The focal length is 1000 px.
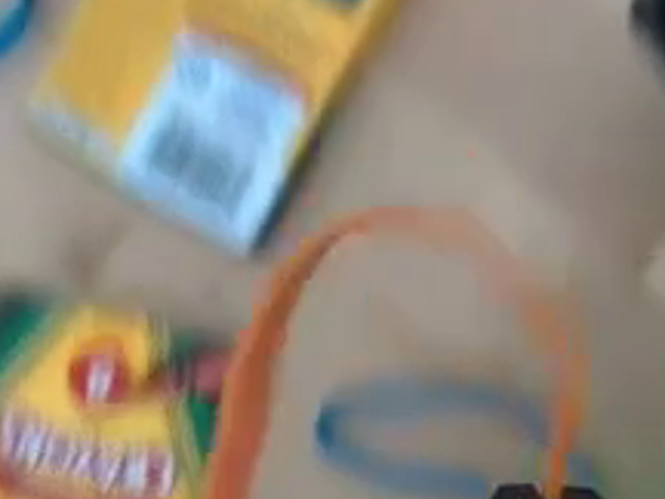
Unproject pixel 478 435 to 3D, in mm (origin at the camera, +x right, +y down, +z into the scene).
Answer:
(39, 49, 258)

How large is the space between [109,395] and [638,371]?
0.455ft

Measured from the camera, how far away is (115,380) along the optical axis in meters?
0.27

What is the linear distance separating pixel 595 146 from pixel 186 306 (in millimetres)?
117

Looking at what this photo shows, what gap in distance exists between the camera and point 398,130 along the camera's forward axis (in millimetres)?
268

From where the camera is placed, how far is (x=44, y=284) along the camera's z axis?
289 millimetres

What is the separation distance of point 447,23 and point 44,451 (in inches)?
6.11

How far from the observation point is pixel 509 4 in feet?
0.86

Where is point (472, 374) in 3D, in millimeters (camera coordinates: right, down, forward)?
(37, 33, 259)

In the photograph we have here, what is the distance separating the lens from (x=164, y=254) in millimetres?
281

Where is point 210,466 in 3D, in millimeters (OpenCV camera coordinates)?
(-31, 57, 264)

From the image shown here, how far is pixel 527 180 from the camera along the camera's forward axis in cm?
25.9

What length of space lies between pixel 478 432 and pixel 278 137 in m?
0.09

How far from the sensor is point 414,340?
0.865ft

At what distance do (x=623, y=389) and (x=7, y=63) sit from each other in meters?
0.19

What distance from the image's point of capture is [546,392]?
25.4 centimetres

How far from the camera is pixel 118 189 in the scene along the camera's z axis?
28.5 cm

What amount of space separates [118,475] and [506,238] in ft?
0.39
